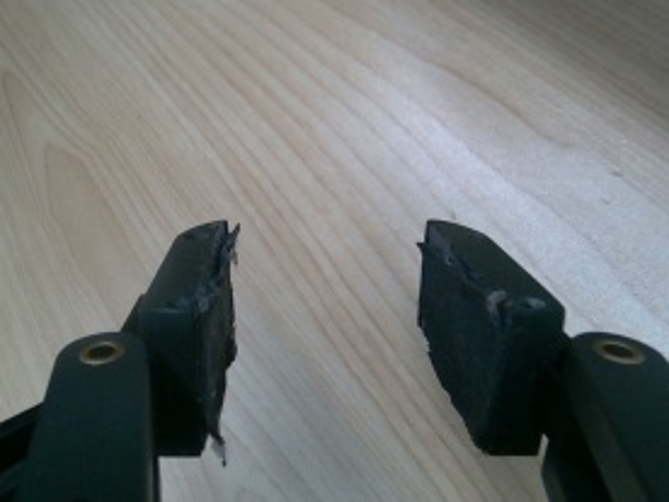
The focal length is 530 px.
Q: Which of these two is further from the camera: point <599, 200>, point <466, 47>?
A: point <466, 47>
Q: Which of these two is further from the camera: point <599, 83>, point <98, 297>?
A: point <98, 297>
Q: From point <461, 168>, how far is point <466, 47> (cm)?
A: 3.9
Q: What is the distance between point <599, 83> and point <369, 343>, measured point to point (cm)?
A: 9.2
